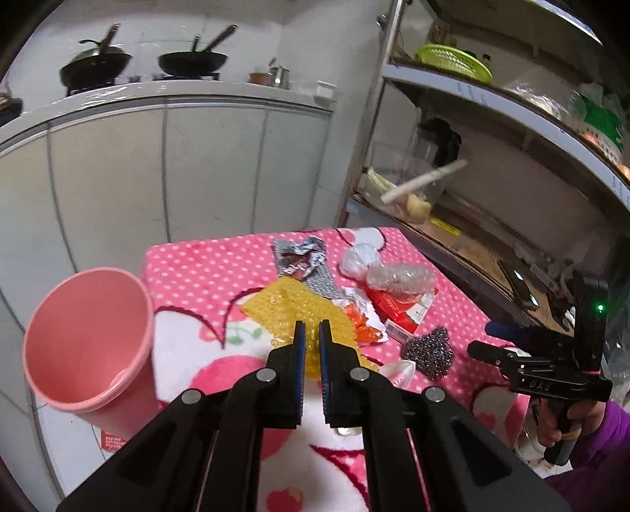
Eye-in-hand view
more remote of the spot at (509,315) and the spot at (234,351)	spot at (509,315)
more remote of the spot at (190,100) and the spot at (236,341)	spot at (190,100)
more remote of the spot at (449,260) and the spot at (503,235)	spot at (503,235)
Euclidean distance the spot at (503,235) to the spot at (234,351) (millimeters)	915
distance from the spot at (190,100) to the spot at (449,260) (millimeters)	867
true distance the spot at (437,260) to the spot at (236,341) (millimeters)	479
